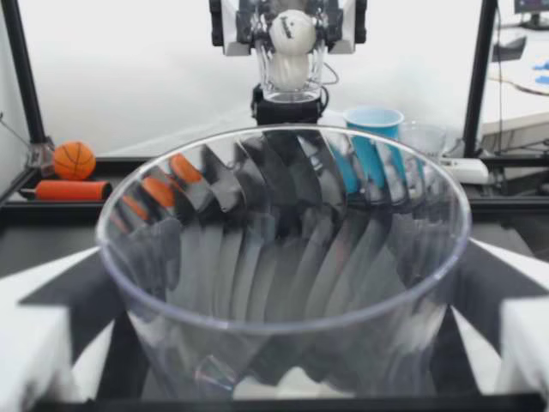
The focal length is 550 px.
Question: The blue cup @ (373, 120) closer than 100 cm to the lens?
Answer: yes

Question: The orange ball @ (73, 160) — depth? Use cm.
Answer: Roughly 88.5 cm from the viewpoint.

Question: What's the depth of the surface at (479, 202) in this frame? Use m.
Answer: Somewhere near 0.799 m.

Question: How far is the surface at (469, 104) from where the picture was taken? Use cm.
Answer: The surface at (469, 104) sits about 90.9 cm away.

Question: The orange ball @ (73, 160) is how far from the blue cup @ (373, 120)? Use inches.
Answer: My estimate is 19.1 in.

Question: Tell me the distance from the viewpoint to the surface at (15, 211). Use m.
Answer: It's roughly 0.791 m from the lens.

